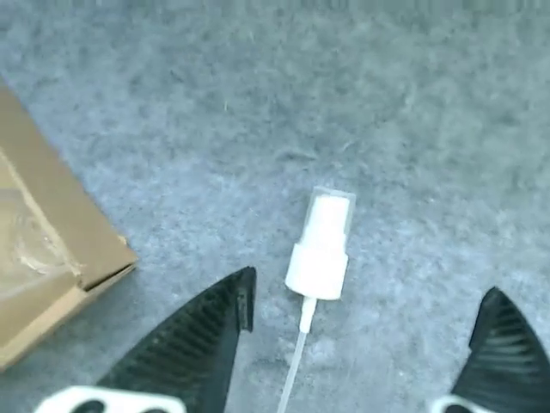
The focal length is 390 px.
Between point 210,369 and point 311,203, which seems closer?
point 210,369

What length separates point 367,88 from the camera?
154mm

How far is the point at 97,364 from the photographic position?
0.179 meters

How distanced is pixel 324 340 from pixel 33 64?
173 mm

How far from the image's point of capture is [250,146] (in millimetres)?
161

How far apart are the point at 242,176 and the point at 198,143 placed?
0.023 m

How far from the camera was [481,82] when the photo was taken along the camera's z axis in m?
0.149

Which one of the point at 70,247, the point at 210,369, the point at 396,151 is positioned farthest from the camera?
the point at 396,151

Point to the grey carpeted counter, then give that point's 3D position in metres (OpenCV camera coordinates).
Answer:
(412, 129), at (0.051, -0.031, 0.153)

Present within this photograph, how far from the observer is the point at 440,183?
0.154m

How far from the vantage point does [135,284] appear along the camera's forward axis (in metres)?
0.173

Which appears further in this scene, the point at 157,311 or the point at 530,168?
the point at 157,311

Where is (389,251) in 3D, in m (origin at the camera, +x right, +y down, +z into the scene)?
(0.043, 0.018, 0.159)

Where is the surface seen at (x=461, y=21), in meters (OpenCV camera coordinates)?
(0.067, -0.071, 0.148)

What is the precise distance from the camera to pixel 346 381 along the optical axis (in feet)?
0.546

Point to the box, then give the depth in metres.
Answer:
[60, 233], 0.133 metres

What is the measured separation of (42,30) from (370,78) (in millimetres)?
141

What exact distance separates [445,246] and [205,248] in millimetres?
99

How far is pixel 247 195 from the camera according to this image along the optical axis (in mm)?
163
